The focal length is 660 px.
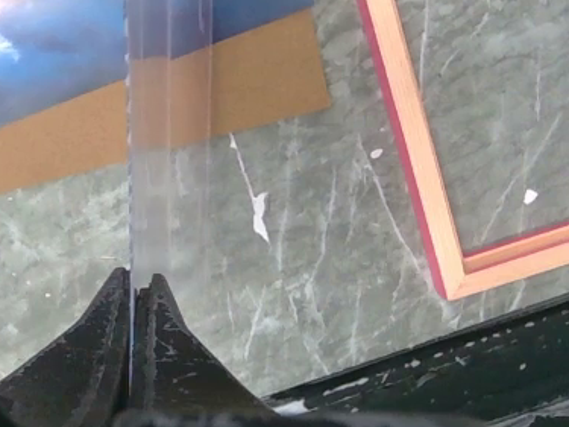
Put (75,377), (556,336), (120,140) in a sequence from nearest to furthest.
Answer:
(75,377), (120,140), (556,336)

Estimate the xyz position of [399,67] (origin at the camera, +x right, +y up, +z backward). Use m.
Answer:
(0.068, 0.088, -0.413)

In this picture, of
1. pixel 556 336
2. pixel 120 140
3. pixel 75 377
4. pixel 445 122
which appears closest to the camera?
pixel 75 377

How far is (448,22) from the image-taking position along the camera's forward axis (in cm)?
43.2

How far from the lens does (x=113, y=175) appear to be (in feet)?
1.350

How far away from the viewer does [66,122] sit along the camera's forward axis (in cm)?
39.7

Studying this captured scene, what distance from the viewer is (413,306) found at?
1.516 ft

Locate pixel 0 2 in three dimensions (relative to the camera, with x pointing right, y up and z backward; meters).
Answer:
(-0.173, 0.130, -0.377)

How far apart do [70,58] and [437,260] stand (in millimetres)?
264

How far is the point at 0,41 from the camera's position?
381mm

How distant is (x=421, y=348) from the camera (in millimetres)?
476

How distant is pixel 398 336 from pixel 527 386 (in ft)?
0.321

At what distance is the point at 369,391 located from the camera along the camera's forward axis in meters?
0.468

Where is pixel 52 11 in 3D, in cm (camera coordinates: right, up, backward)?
(-14.2, 12.4, -38.3)

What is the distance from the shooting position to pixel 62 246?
1.358 feet

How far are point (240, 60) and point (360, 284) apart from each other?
0.168 meters

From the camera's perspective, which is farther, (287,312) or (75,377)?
(287,312)

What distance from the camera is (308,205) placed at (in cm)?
43.8

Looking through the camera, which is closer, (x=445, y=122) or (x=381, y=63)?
(x=381, y=63)

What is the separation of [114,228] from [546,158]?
285 mm

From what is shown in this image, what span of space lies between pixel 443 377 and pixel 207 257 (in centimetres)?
18.4

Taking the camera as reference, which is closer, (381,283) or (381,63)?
(381,63)

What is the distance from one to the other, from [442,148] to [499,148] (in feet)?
0.124
